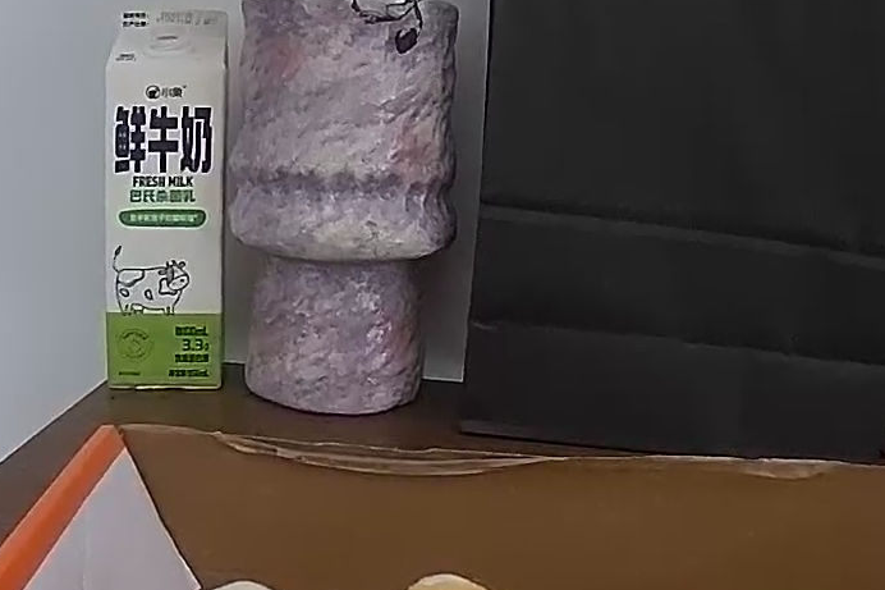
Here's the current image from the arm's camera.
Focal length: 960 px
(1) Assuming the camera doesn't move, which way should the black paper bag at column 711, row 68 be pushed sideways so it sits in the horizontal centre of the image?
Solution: left
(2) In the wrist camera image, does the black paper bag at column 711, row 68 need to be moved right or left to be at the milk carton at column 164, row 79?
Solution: left
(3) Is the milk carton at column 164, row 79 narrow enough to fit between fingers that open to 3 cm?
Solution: no
